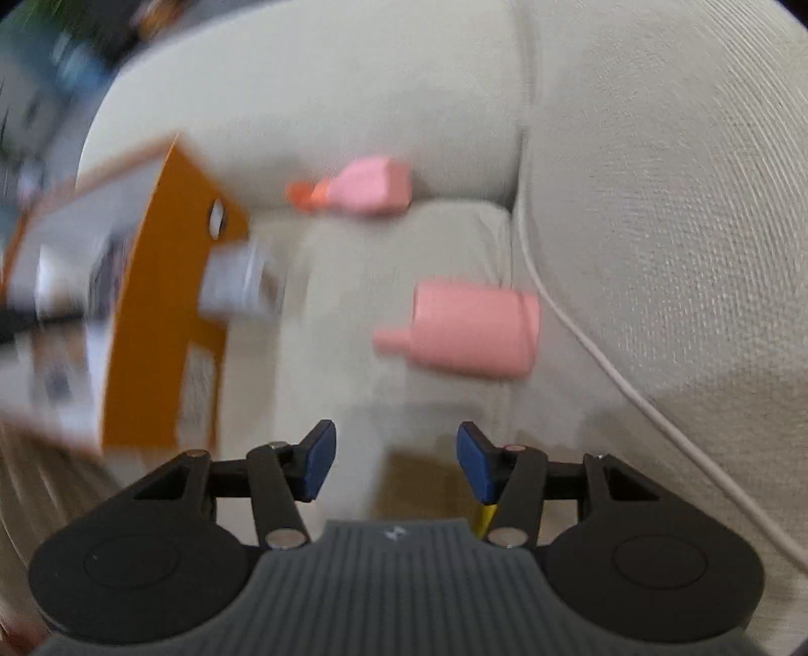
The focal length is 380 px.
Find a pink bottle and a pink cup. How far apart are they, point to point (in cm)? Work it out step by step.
Pink bottle: at (371, 189), depth ≈ 27.9 cm
Pink cup: at (469, 331), depth ≈ 21.2 cm
Gap across the image ≈ 12.9 cm
Depth gap = 27.9 - 21.2 = 6.7 cm
Distance = √(gap across the image² + depth gap²) = √(12.9² + 6.7²) = 14.5 cm
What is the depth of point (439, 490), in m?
0.24
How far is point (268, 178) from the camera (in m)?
0.33
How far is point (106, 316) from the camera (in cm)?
29.4
